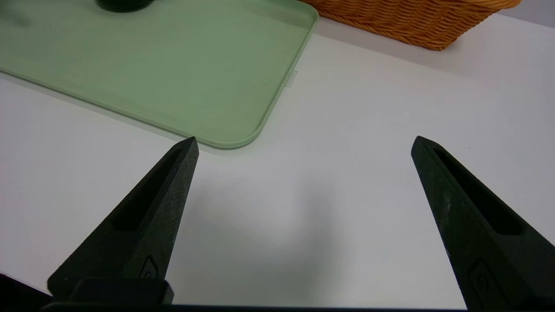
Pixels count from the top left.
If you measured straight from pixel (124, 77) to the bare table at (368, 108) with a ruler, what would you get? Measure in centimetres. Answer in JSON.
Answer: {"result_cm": 26.1}
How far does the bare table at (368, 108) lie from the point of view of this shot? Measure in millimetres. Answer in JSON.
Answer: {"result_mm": 305}
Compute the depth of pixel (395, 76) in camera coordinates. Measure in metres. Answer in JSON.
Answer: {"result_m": 0.340}
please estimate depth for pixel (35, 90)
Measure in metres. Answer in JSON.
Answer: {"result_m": 0.275}
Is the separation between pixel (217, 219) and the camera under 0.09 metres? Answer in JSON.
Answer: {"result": false}
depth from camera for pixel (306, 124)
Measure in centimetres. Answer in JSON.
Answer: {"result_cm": 28.4}
